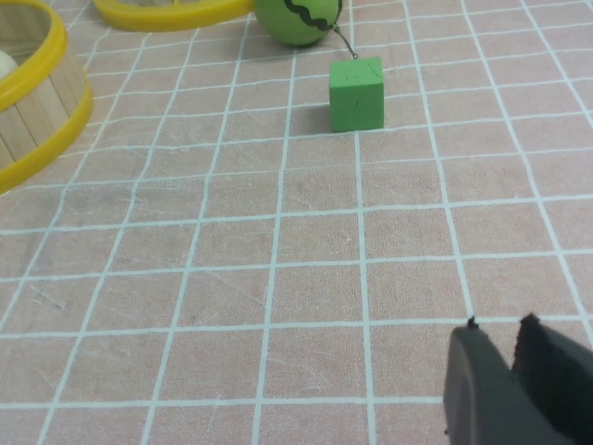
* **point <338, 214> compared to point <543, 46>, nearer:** Point <338, 214>.
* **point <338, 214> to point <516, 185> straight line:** 10 centimetres.
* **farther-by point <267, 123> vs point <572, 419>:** 31 centimetres.
